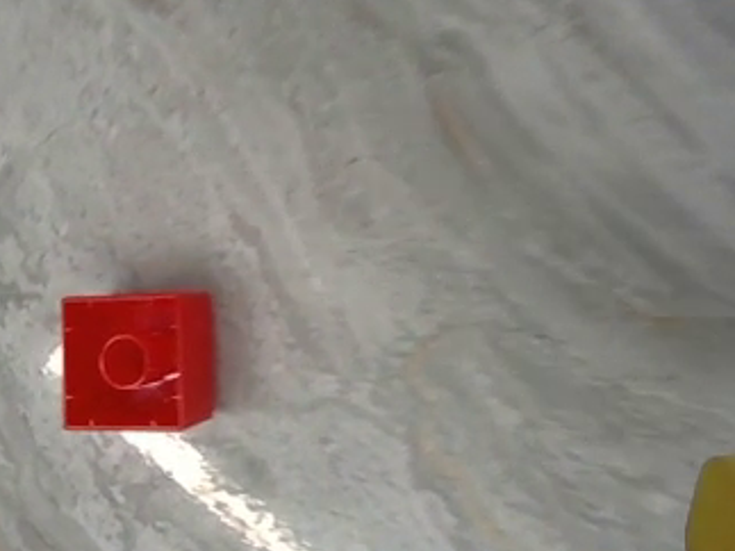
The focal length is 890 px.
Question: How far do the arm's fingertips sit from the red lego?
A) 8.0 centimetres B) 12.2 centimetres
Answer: B) 12.2 centimetres

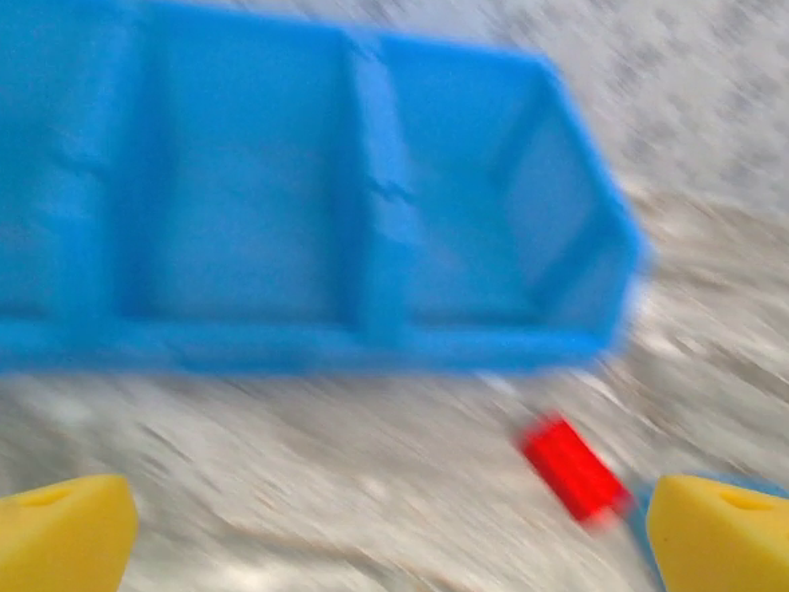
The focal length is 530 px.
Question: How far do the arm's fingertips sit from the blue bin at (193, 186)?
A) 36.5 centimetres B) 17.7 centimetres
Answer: A) 36.5 centimetres

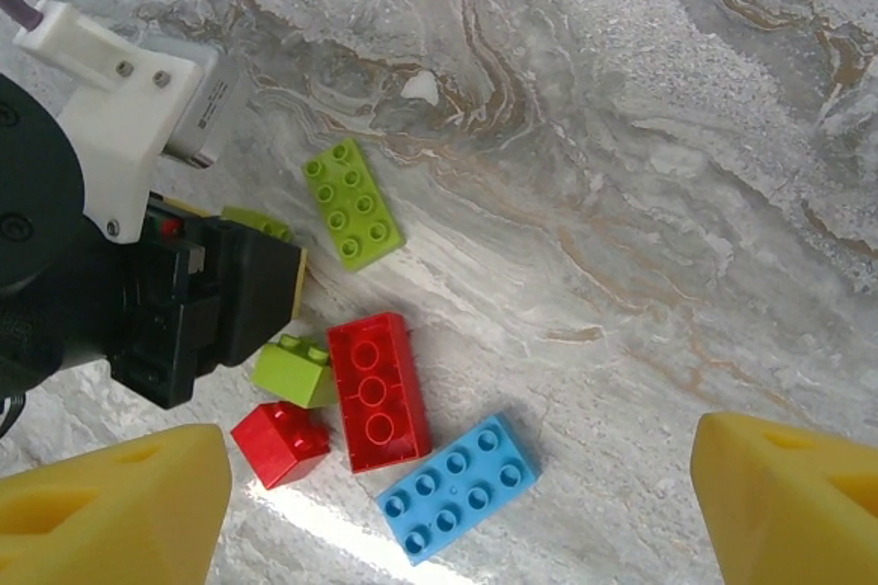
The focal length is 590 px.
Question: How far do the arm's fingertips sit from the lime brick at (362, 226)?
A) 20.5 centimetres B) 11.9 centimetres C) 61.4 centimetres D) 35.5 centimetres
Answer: A) 20.5 centimetres

